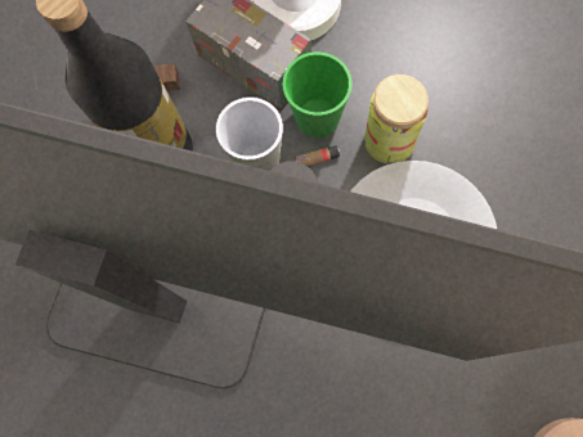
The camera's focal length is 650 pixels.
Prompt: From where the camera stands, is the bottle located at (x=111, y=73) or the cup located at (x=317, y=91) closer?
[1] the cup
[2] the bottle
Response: 2

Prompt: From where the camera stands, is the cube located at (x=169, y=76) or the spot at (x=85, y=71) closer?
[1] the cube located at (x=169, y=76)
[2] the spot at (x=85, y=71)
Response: 2

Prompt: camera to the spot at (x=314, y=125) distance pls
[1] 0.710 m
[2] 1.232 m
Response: 1

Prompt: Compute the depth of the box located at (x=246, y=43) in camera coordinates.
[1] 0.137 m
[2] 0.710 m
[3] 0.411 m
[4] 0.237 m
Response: 2

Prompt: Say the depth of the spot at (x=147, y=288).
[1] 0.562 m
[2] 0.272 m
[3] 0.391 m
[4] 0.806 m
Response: 1

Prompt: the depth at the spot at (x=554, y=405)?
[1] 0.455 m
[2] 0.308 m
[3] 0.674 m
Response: 3

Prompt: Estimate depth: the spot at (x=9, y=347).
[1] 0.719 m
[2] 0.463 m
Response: 1

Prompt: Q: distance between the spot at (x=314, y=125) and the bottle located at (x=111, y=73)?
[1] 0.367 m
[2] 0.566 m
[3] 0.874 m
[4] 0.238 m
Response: 4

